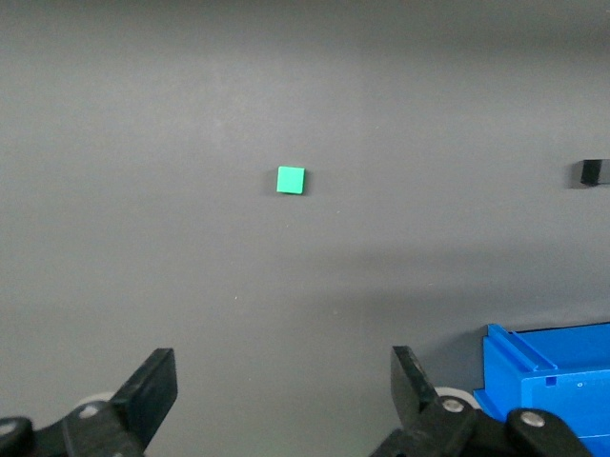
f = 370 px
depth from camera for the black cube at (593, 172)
0.53 m.
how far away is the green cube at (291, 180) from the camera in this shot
0.52 m.
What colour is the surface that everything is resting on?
Grey
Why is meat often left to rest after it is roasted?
Resting helps the meat hold on to its juices when it is cut.
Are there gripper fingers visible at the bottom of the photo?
Yes, two of them.
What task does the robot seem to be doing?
It seems to be getting ready to pick up a small block, perhaps to put it in the bin.
